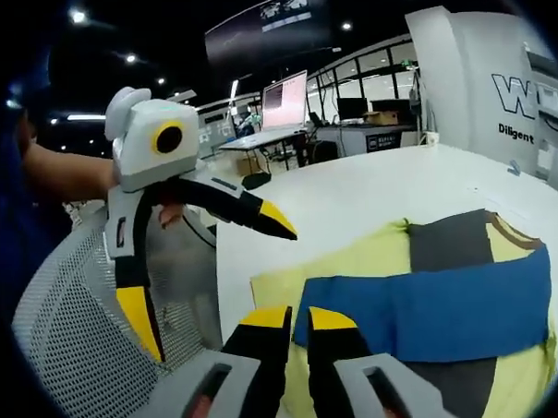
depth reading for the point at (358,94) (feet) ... 12
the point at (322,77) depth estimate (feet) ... 15
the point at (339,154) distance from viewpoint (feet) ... 9
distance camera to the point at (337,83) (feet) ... 14
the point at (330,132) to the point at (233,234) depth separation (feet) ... 7
